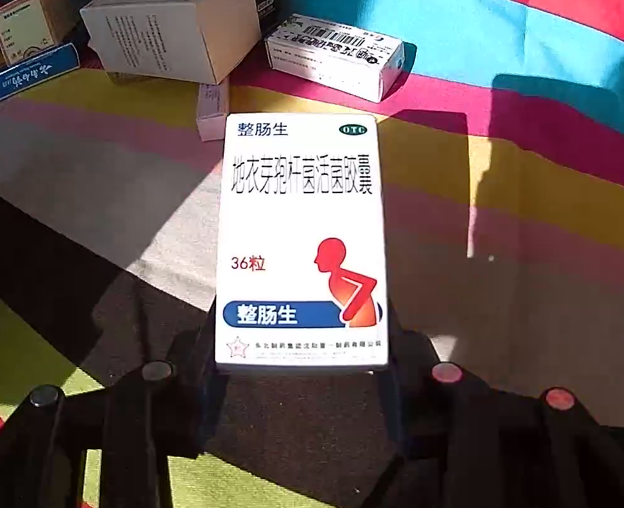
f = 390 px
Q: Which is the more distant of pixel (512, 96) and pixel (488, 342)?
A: pixel (512, 96)
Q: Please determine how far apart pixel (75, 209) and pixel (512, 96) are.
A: about 28 centimetres
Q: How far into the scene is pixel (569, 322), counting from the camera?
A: about 14 centimetres
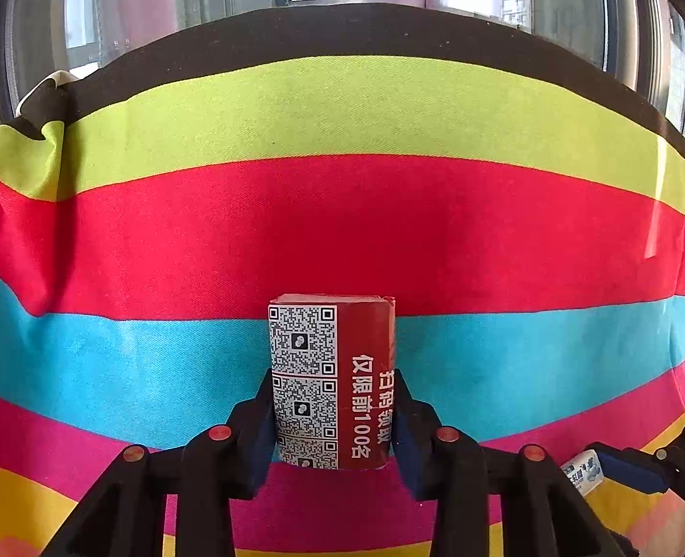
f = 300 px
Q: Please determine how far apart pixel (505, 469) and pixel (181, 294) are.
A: about 14 centimetres
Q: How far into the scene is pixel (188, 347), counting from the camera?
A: about 12 centimetres
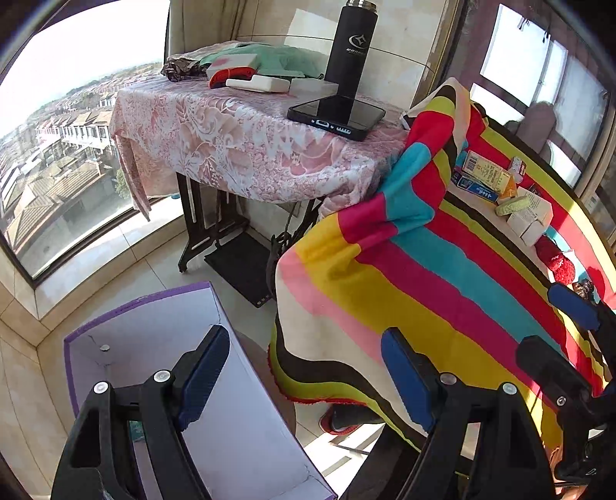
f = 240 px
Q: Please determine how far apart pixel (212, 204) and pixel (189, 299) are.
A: about 65 centimetres
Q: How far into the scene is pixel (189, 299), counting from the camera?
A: about 28 centimetres
